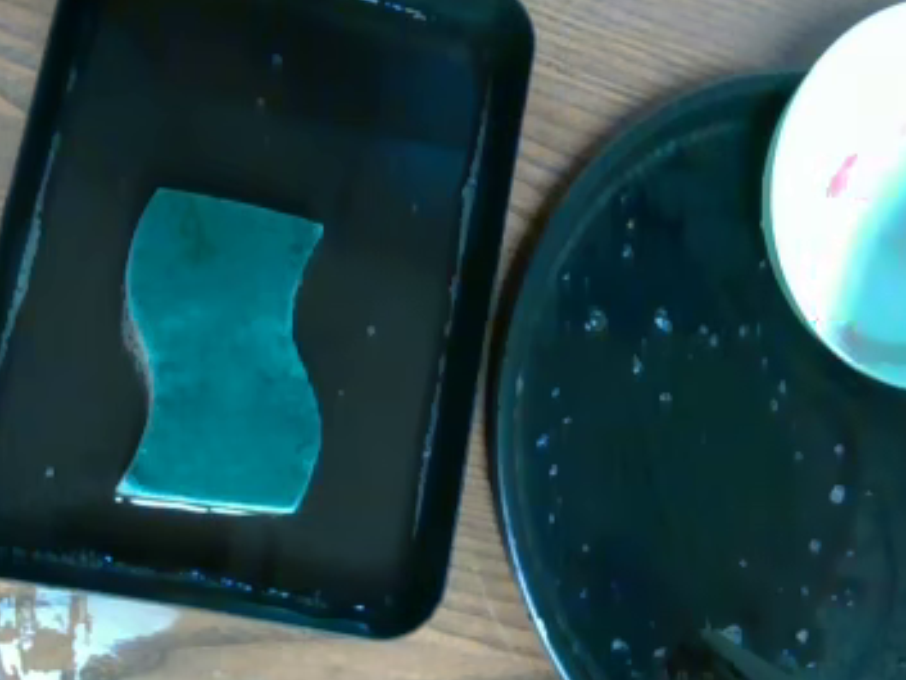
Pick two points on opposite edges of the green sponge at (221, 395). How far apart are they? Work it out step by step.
Real span ≈ 11.6 cm
Opposite edges: (217, 511), (228, 200)
Span in pixels = √((228 − 217)² + (511 − 200)²) = 311 px
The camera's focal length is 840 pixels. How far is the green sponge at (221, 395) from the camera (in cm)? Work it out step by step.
Distance from the camera = focal length × real span / span in pixels = 840 × 11.6 / 311 = 31.3 cm
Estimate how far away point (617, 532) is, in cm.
36.8
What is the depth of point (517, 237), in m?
0.378
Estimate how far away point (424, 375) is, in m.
0.357
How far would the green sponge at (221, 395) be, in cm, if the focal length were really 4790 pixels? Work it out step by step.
Distance from the camera = focal length × real span / span in pixels = 4790 × 11.6 / 311 = 178.7 cm
